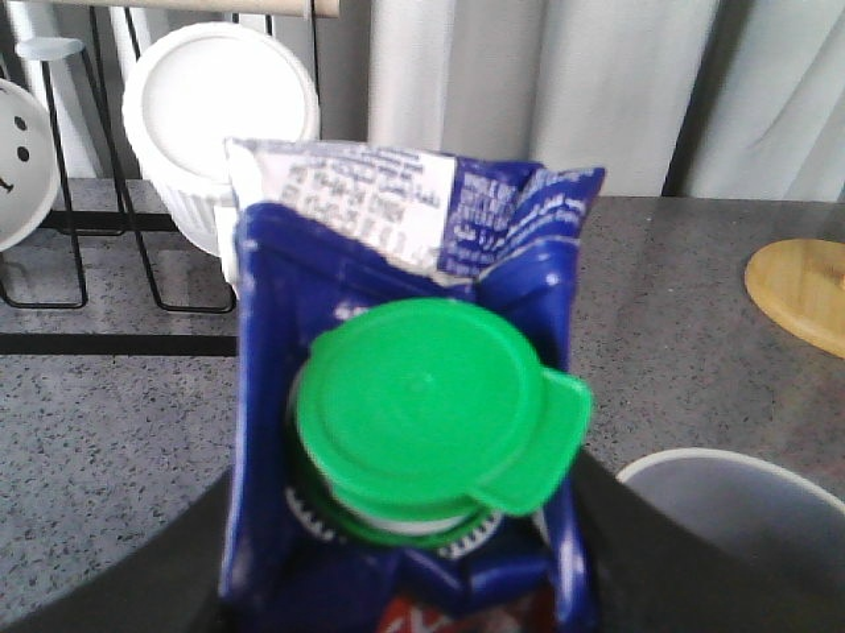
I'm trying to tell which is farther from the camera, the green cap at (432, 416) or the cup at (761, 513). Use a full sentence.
Measured from the camera, the farther of the green cap at (432, 416) and the cup at (761, 513) is the cup.

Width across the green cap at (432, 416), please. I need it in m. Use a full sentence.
The estimated width of the green cap at (432, 416) is 0.034 m.

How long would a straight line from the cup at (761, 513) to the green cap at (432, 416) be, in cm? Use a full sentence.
Measured in 3D, the distance from the cup at (761, 513) to the green cap at (432, 416) is 19.2 cm.

